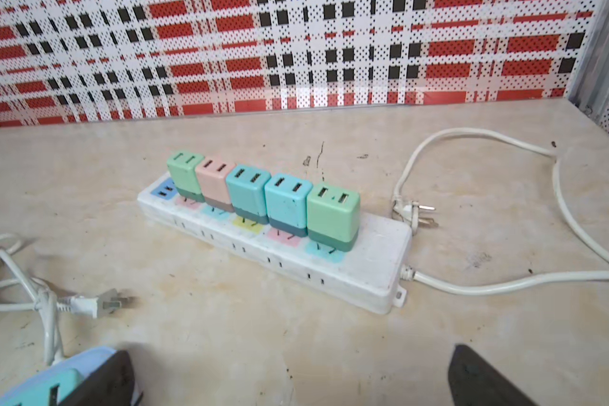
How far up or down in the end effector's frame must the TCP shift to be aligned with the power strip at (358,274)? down by 8.3 centimetres
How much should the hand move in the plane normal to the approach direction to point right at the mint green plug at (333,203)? right by 3.7 centimetres, then down by 3.4 centimetres
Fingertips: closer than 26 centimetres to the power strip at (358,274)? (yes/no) yes
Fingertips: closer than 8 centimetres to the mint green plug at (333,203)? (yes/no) no
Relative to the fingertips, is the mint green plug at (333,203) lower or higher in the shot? higher
